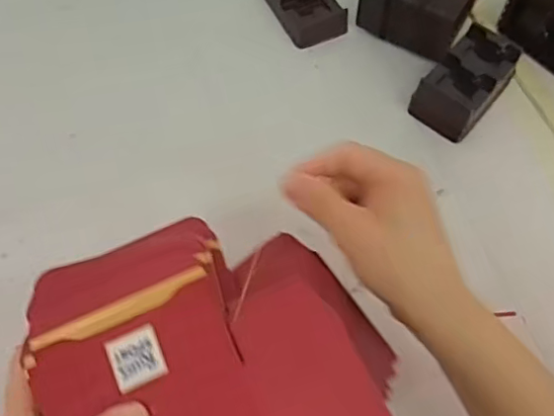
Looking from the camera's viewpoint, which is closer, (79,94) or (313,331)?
(313,331)

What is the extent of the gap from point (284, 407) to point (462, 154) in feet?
0.939

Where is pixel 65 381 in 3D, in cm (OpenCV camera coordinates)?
(-10.5, 8.6, 30.0)

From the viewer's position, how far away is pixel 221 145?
1.644 ft

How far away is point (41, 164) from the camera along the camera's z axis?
0.492 metres

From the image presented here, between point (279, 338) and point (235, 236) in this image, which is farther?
point (235, 236)

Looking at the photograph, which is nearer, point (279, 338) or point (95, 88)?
point (279, 338)

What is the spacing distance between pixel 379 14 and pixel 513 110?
0.149 m

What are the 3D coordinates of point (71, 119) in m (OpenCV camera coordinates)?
(-0.181, -0.079, 0.518)

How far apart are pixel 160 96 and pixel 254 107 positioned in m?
0.089

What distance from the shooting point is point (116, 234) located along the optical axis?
1.521 feet

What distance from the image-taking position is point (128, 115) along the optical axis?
1.713 ft

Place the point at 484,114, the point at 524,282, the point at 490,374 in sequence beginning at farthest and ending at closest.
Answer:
the point at 484,114 → the point at 524,282 → the point at 490,374

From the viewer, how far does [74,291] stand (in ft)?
1.043

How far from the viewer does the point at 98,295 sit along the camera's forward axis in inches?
12.43

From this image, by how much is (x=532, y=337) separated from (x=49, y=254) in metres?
0.370

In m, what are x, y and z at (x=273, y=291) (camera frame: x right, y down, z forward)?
(-0.002, 0.045, 0.314)

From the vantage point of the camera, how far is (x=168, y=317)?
0.307 meters

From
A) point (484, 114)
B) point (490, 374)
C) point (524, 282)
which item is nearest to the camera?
point (490, 374)

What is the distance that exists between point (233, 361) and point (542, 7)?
0.431 meters

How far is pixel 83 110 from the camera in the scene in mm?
524

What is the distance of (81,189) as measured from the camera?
0.482 meters

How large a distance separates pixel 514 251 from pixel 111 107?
1.218 feet
